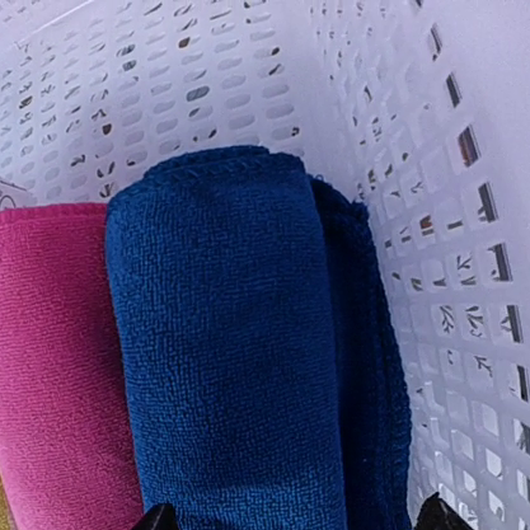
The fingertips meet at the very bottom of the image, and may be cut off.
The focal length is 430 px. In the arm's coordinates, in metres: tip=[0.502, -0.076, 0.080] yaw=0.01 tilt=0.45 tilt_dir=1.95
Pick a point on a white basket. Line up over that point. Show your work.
White basket: pixel (305, 83)
Where the gripper would land: (303, 506)
Gap right in the image ≈ -0.004 m
Gap up in the image ≈ 0.138 m
Image right, in the arm's axes = (cos(yaw), sin(yaw)) = (cos(0.01), sin(0.01)) = (1.000, 0.010)
Image up, in the arm's axes = (-sin(yaw), cos(yaw)) = (-0.010, 1.000)
Move = gap right × image right + gap up × image up = -0.004 × (1.000, 0.010) + 0.138 × (-0.010, 1.000) = (-0.005, 0.138) m
Target = tip + move = (0.502, -0.076) + (-0.005, 0.138) = (0.497, 0.062) m
Distance to move = √((-0.005)² + 0.138²) = 0.138 m
Lined up to begin with (within 0.02 m)? 0.138 ≥ 0.02, so no
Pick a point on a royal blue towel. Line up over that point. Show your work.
Royal blue towel: pixel (217, 251)
Where the gripper would land: (303, 506)
Gap right in the image ≈ -0.019 m
Gap up in the image ≈ 0.065 m
Image right, in the arm's axes = (cos(yaw), sin(yaw)) = (cos(0.01), sin(0.01)) = (1.000, 0.010)
Image up, in the arm's axes = (-sin(yaw), cos(yaw)) = (-0.010, 1.000)
Move = gap right × image right + gap up × image up = -0.019 × (1.000, 0.010) + 0.065 × (-0.010, 1.000) = (-0.020, 0.065) m
Target = tip + move = (0.502, -0.076) + (-0.020, 0.065) = (0.482, -0.011) m
Distance to move = √((-0.020)² + 0.065²) = 0.068 m
Lined up to begin with (within 0.02 m)? 0.068 ≥ 0.02, so no
